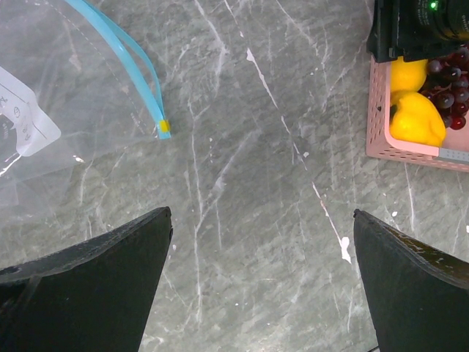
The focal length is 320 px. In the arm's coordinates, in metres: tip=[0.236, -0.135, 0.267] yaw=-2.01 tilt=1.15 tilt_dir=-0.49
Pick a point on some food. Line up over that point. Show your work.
Food: pixel (418, 125)
Spot straight below the gripper: (245, 245)
Error right in the picture ≈ 0.195 m
Error up in the picture ≈ 0.138 m
Picture right, in the arm's axes = (cos(yaw), sin(yaw)) = (cos(-2.01), sin(-2.01)) = (-0.425, -0.905)
Picture up, in the arm's axes = (-sin(yaw), cos(yaw)) = (0.905, -0.425)
Move = error right * picture right + error up * picture up = 0.195 * (-0.425, -0.905) + 0.138 * (0.905, -0.425) = (0.042, -0.235) m
Target = tip + move = (0.236, -0.135) + (0.042, -0.235) = (0.278, -0.370) m
Distance to move = sqrt(0.042^2 + (-0.235)^2) = 0.239 m
Lined up before the move (within 0.02 m)? 0.239 >= 0.02, so no
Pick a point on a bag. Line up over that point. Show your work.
Bag: pixel (61, 104)
Spot straight below the gripper: (245, 245)
Error right in the picture ≈ -0.247 m
Error up in the picture ≈ 0.175 m
Picture right, in the arm's axes = (cos(yaw), sin(yaw)) = (cos(-2.01), sin(-2.01)) = (-0.425, -0.905)
Picture up, in the arm's axes = (-sin(yaw), cos(yaw)) = (0.905, -0.425)
Move = error right * picture right + error up * picture up = -0.247 * (-0.425, -0.905) + 0.175 * (0.905, -0.425) = (0.263, 0.149) m
Target = tip + move = (0.236, -0.135) + (0.263, 0.149) = (0.499, 0.014) m
Distance to move = sqrt(0.263^2 + 0.149^2) = 0.302 m
Lined up before the move (within 0.02 m)? 0.302 >= 0.02, so no
